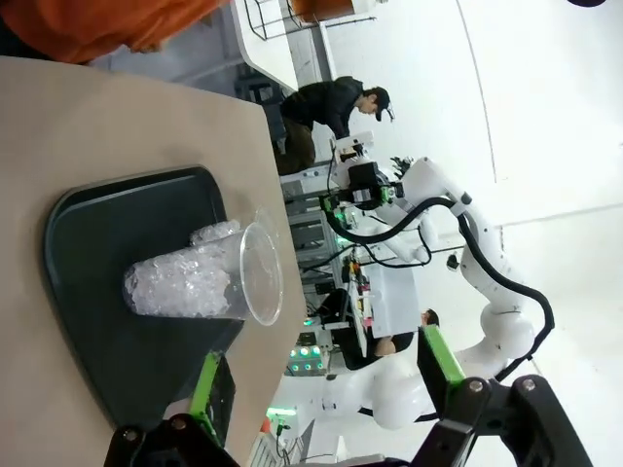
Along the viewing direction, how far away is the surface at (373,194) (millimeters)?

The surface at (373,194) sits about 628 millimeters away.

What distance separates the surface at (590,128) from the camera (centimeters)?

Approximately 324.7 centimeters.

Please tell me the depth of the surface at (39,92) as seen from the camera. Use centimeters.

I'd say 21.4 centimeters.

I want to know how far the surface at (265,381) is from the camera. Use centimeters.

Estimated at 64.9 centimeters.

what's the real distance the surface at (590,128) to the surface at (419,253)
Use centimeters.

Looks like 313.4 centimeters.

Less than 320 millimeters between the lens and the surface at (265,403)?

No

